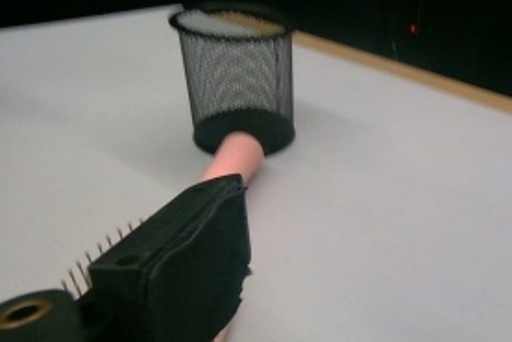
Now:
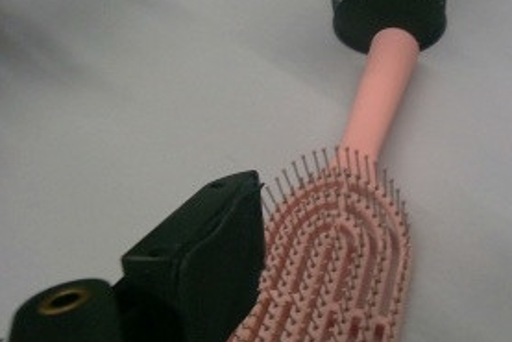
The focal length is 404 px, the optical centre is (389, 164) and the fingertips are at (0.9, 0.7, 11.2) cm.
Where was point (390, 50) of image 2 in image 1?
[236, 150]
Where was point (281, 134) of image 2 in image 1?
[120, 221]
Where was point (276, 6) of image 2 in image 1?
[140, 120]
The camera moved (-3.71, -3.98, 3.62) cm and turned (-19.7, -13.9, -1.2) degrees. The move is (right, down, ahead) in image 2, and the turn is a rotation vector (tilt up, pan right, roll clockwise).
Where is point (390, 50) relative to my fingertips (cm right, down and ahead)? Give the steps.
Same point in image 1: (236, 150)
Lens distortion: small
Without the rotation = (236, 150) rotated by (19.7, 13.9, 1.2) degrees = (336, 6)
Shift in x = 336 - 390 = -54 px
Pixels from centre = 336 - 389 = -53 px
Depth = (focal length × move right - pixels from centre × move ahead) / shift = (404 × (-3.71) - (-53) × 3.62) / (-54) = (-1498.84 - (-191.86)) / (-54) = -1306.98 / (-54) = 24.2 cm
Right of the camera = (x - centre x) × depth / focal length = (390 - 389) × 24.2 / 404 = 0.1 cm
Down from the camera = (y - centre y) × depth / focal length = (50 - 164) × 24.2 / 404 = -6.8 cm
From the fingertips = (right, down, depth) - fingertips = (0.1, -6.8, 24.2) - (0.9, 0.7, 11.2) = (-0.8, -7.5, 13.0) cm
Between the fingers? no
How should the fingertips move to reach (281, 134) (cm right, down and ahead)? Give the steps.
Same point in image 1: (120, 221)
Lens distortion: small
Without the rotation = (120, 221) rotated by (19.7, 13.9, 1.2) degrees = (242, 77)
Shift in y = 77 - 134 = -57 px
Pixels from centre = 77 - 164 = -87 px
Depth = (focal length × move down - pixels from centre × move ahead) / shift = (404 × (-3.98) - (-87) × 3.62) / (-57) = (-1607.92 - (-314.94)) / (-57) = -1292.98 / (-57) = 22.7 cm
Right of the camera = (x - centre x) × depth / focal length = (281 - 389) × 22.7 / 404 = -6.1 cm
Down from the camera = (y - centre y) × depth / focal length = (134 - 164) × 22.7 / 404 = -1.7 cm
From the fingertips = (right, down, depth) - fingertips = (-6.1, -1.7, 22.7) - (0.9, 0.7, 11.2) = (-7.0, -2.4, 11.5) cm
Between the fingers? no
